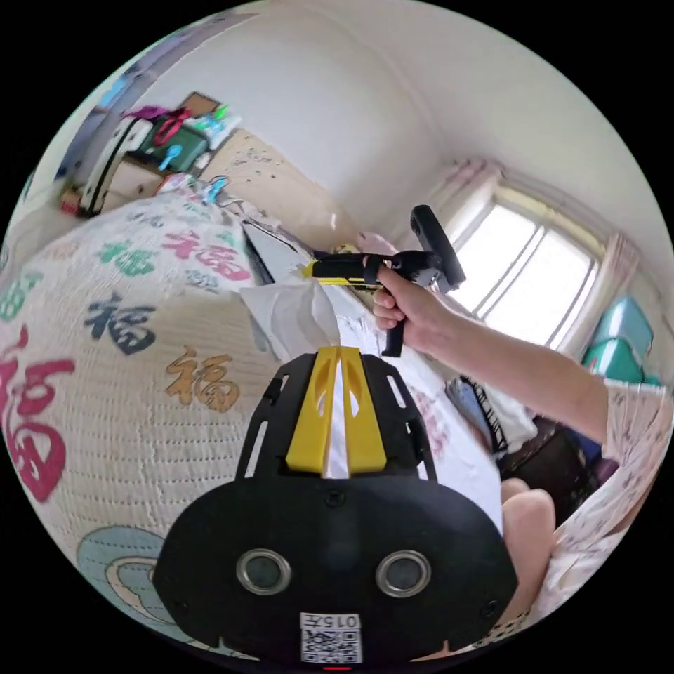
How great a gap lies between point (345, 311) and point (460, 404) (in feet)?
3.490

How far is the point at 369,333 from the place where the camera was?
3.421ft

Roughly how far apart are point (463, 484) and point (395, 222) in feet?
13.286

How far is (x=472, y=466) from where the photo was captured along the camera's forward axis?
1.537 feet

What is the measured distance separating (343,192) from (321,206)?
47.8cm

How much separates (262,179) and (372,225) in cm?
218.1

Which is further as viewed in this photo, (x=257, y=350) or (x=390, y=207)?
(x=390, y=207)

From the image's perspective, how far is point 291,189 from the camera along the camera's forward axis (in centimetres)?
224.8

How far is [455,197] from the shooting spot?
2558 millimetres

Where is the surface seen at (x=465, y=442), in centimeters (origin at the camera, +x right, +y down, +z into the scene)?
(47.6, 36.6, 60.4)

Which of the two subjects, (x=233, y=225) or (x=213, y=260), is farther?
(x=233, y=225)

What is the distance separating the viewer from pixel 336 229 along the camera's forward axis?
3041 mm

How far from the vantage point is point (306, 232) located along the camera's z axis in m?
2.809

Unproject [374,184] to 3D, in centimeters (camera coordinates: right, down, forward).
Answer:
(62.5, -280.3, 274.6)

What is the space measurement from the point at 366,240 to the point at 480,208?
2.413m

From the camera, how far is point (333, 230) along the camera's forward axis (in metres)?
3.028

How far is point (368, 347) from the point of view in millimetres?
820

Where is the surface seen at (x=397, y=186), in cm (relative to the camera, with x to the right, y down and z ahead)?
(108.8, -296.2, 289.7)

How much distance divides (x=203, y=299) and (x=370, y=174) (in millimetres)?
3648

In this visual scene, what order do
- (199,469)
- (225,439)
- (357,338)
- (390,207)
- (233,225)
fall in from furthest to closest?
(390,207), (233,225), (357,338), (225,439), (199,469)

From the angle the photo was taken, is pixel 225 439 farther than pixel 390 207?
No

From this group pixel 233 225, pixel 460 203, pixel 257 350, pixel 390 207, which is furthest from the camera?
pixel 390 207

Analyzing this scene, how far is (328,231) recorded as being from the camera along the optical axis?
2990 millimetres
